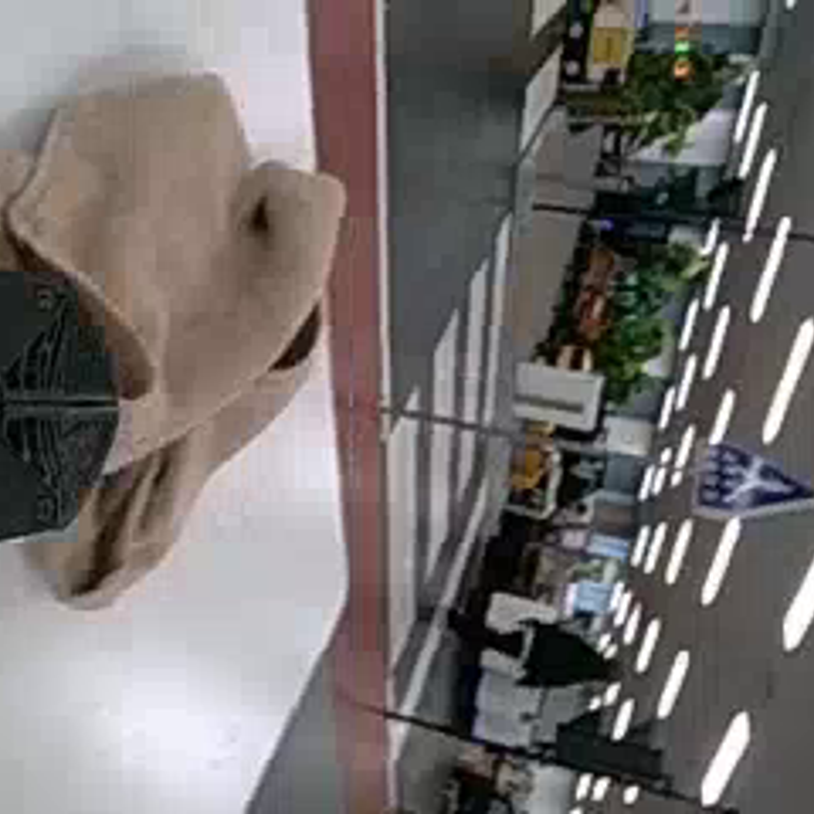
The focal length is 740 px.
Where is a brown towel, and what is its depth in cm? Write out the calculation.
Pixel: (191, 235)
Opposite edges: (88, 95), (221, 462)
Apparent size = √((221 - 88)² + (462 - 95)²) = 390 px
Physical size ≈ 22.1 cm
Distance = focal length × physical size / apparent size = 740 × 22.1 / 390 = 41.9 cm
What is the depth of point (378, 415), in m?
3.882
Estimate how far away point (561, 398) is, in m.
7.806
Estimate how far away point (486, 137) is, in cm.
508.8
